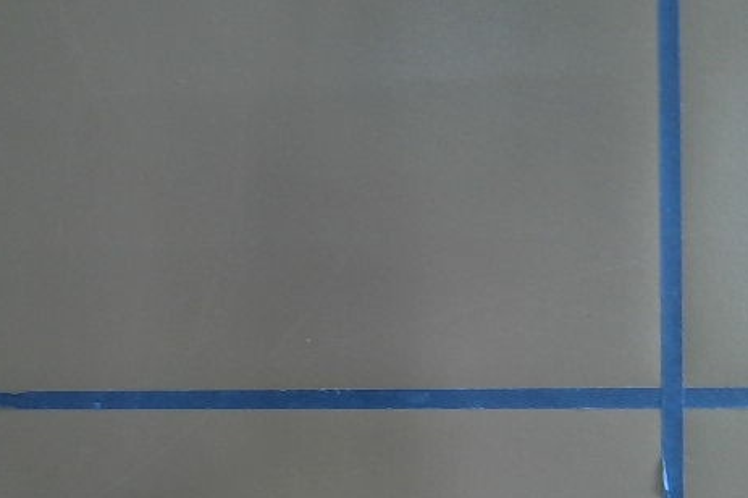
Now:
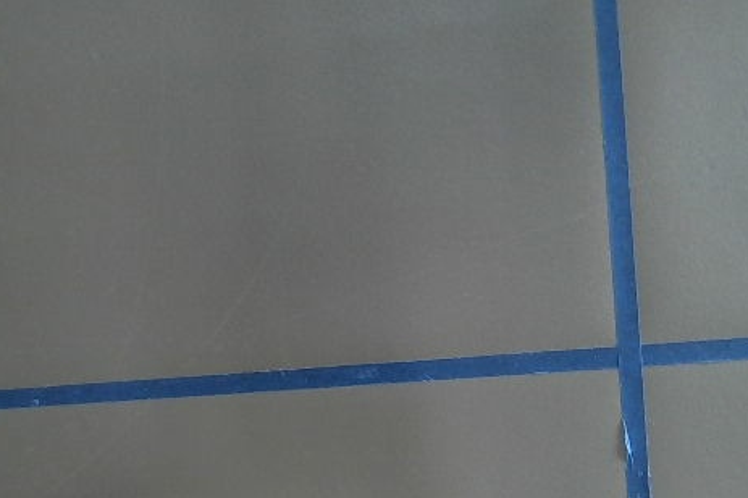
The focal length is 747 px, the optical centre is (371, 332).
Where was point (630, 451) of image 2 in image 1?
[667, 488]
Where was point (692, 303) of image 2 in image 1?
[734, 352]
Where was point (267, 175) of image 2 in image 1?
[336, 203]
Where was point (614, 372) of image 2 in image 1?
[656, 412]
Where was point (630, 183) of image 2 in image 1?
[682, 235]
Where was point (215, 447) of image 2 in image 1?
[268, 459]
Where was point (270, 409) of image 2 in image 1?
[324, 426]
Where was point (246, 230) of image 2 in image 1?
[312, 254]
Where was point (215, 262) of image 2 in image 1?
[281, 282]
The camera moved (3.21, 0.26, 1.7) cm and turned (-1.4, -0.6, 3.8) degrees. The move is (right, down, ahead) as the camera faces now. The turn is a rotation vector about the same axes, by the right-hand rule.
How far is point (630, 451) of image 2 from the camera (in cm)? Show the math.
Same point in image 1: (667, 488)
Lens distortion: small
With the camera's turn undone = (667, 488) rotated by (1.4, 0.6, -3.8) degrees = (684, 450)
Shift in x = 684 − 630 = 54 px
Pixels from centre = 684 − 371 = 313 px
Depth = (focal length × move right − pixels from centre × move ahead) ÷ shift = (747 × 3.21 − 313 × 1.7) ÷ 54 = (2397.87 − 532.1) ÷ 54 = 1865.77 ÷ 54 = 34.6 cm
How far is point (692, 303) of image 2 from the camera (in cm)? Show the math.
Same point in image 1: (734, 352)
Lens distortion: small
With the camera's turn undone = (734, 352) rotated by (1.4, 0.6, -3.8) degrees = (744, 309)
Shift in x = 744 − 692 = 52 px
Pixels from centre = 744 − 371 = 373 px
Depth = (focal length × move right − pixels from centre × move ahead) ÷ shift = (747 × 3.21 − 373 × 1.7) ÷ 52 = (2397.87 − 634.1) ÷ 52 = 1763.77 ÷ 52 = 33.9 cm
